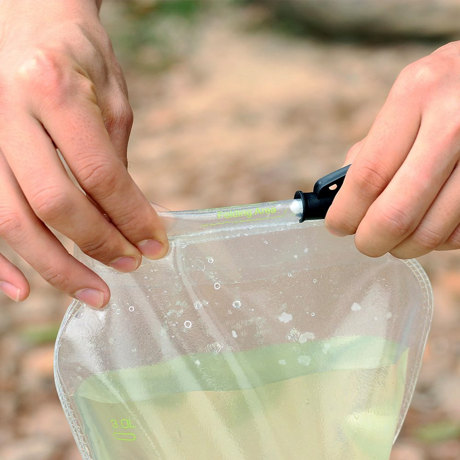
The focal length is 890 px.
Q: Camera distance of the black closure clip at (321, 195)?
A: 0.418 m.
